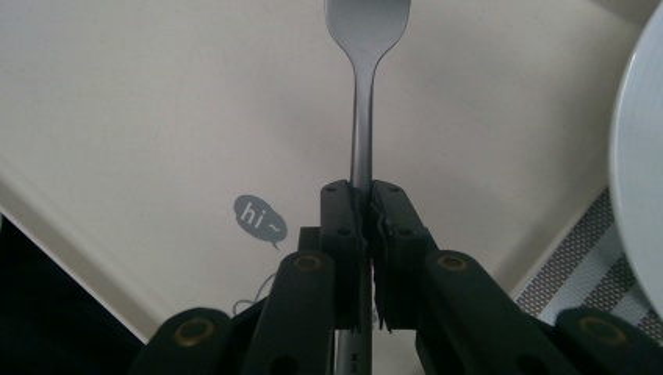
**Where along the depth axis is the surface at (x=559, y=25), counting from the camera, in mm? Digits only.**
155

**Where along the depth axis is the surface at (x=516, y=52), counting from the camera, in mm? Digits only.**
158

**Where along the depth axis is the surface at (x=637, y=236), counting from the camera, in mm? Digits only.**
121

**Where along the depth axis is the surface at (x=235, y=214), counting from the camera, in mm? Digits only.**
179

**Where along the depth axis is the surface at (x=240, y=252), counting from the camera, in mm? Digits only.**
178

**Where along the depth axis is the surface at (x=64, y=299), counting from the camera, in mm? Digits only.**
266

